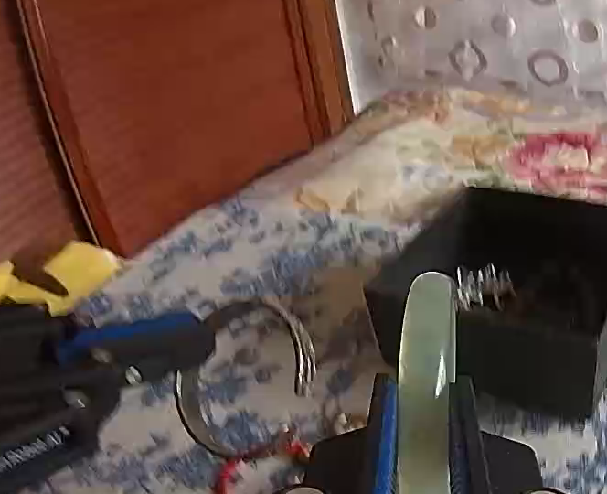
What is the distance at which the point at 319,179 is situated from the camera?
1.121m

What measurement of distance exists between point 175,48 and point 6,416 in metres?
1.084

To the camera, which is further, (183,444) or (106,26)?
(106,26)

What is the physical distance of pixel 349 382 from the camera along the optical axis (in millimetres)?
319

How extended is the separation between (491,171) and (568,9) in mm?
1083

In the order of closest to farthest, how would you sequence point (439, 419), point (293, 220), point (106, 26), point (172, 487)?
point (439, 419) → point (172, 487) → point (293, 220) → point (106, 26)

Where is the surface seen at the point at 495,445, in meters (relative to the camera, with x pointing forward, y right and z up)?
(0.091, 0.033, -0.035)

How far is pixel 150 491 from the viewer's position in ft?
0.933

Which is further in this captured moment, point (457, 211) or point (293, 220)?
point (293, 220)

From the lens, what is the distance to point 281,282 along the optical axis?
430 millimetres

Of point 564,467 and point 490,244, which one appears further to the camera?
point 490,244

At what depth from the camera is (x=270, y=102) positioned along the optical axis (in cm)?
135.9

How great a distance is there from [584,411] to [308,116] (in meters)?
1.324

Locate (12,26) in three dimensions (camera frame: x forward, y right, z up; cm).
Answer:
(83.7, -52.7, 37.4)

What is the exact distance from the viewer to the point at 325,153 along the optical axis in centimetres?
129.0

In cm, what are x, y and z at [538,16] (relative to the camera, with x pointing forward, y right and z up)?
(184.0, 84.1, 87.0)

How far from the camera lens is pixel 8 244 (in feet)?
2.978

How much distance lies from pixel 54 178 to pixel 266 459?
846mm

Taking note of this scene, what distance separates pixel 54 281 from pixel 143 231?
413 millimetres

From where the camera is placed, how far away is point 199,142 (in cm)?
120.8

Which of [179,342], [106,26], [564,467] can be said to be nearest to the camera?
[179,342]

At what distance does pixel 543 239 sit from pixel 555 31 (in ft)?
6.096

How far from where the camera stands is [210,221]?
0.556 meters
